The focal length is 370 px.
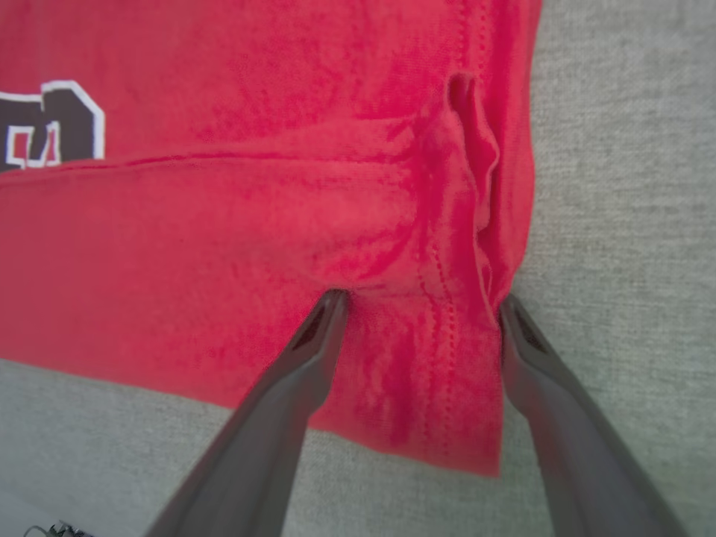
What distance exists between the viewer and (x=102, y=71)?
13.5 cm

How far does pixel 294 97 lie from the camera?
10.7 cm

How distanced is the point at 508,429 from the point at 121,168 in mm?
149

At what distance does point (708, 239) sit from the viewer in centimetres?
7.0

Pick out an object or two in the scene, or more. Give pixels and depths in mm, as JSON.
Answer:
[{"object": "garment", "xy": [189, 224], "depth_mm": 124}]

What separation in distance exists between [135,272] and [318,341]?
85 mm

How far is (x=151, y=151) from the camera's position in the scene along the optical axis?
0.418 feet

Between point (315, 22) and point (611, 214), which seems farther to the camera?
point (315, 22)

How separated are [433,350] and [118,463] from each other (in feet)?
0.492

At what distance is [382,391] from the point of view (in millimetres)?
105

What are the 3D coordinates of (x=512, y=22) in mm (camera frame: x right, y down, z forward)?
(36, -58, 80)

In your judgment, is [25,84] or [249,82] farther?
[25,84]

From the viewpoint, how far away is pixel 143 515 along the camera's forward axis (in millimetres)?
161

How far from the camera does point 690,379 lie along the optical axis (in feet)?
0.241

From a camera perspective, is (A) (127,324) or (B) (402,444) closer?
(B) (402,444)

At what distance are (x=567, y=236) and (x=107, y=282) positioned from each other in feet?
0.508

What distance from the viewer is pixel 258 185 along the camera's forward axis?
11.1 centimetres

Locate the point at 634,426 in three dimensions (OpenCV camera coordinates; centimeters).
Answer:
(6.6, 3.8, 7.9)
